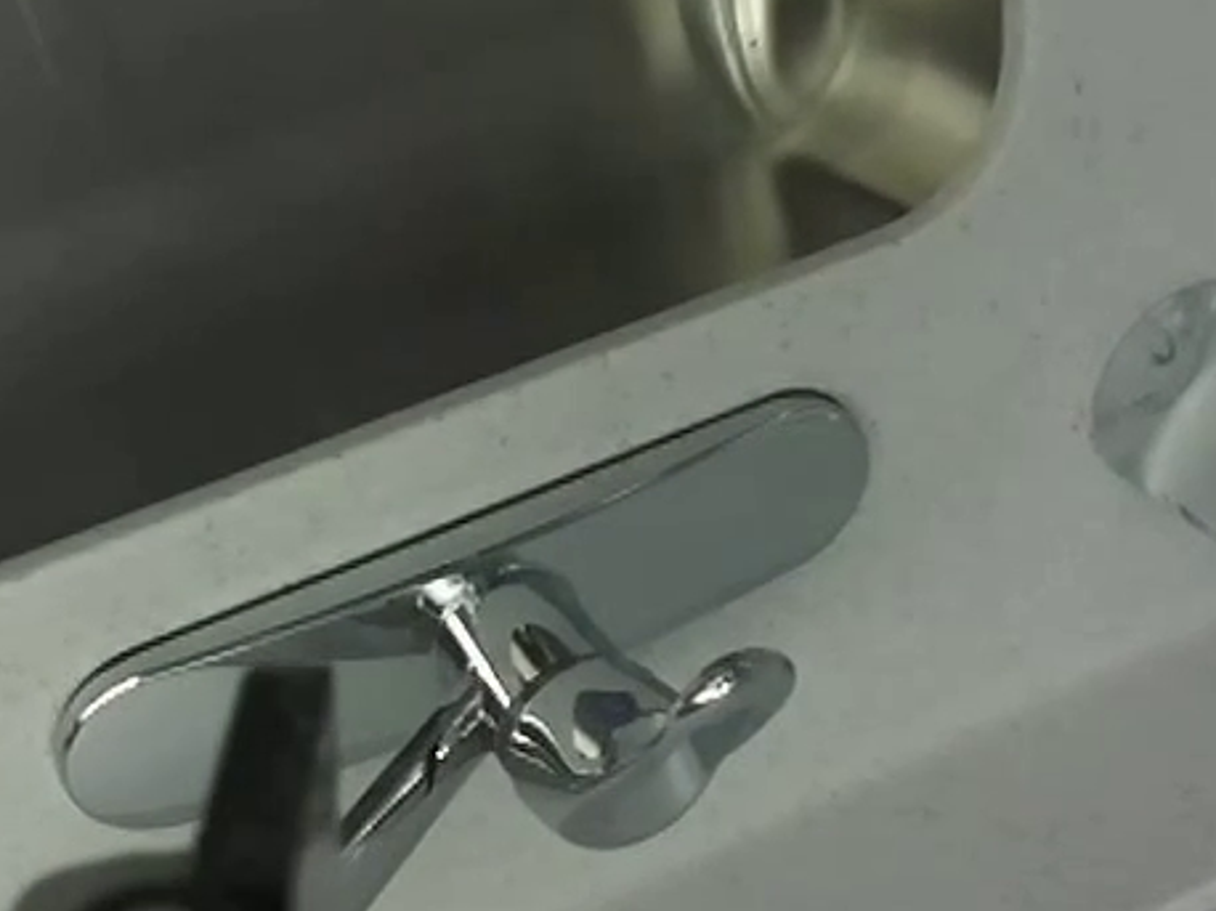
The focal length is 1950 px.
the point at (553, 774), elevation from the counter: 3.7 inches
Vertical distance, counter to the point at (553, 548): 0.7 inches
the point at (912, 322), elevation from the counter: 0.0 inches
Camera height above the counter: 16.9 inches
